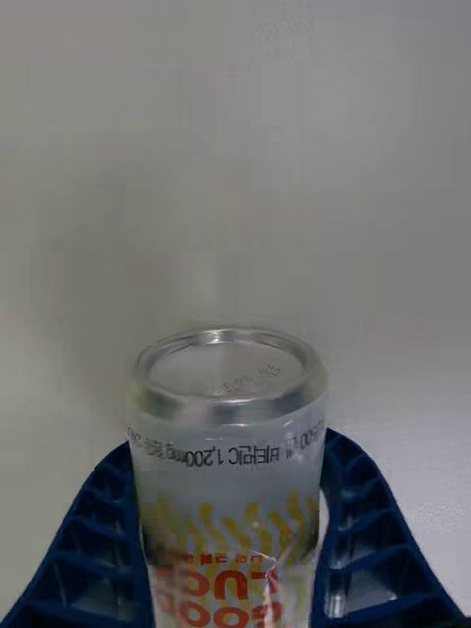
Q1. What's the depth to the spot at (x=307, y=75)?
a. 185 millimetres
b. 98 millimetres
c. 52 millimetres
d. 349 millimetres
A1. b.

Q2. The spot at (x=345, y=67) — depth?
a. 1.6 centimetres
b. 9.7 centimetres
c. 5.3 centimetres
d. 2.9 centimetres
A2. b.

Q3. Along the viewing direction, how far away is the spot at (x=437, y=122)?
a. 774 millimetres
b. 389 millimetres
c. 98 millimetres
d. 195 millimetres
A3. c.

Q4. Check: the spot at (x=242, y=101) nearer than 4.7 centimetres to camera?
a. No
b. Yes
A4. a.

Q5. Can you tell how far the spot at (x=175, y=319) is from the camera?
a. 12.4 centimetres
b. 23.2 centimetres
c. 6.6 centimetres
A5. a.

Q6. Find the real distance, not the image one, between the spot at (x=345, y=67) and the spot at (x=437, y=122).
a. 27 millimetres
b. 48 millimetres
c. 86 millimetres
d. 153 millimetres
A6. a.

